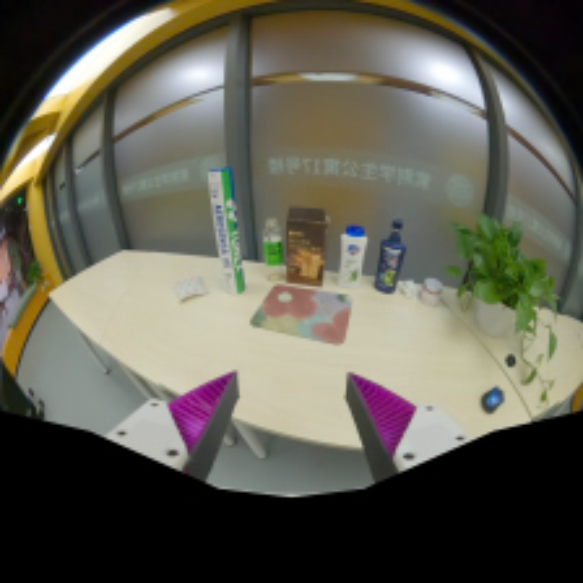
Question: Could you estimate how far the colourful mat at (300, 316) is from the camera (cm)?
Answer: 62.5 centimetres

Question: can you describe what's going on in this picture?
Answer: a gripper with two purple-lined fingers is facing a pale wooden table with a row of bottles, a brown box and a tall tube on it. there's also a flowery mat in the middle and a leafy potted plant on the right. behind the table are frosted glass panels with dark frames.

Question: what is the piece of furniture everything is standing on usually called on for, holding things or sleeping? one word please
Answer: holding

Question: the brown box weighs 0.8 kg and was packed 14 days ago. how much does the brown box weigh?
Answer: 0.8 kg

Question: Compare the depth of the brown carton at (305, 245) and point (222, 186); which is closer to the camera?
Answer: point (222, 186)

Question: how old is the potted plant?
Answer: can't tell from the photo

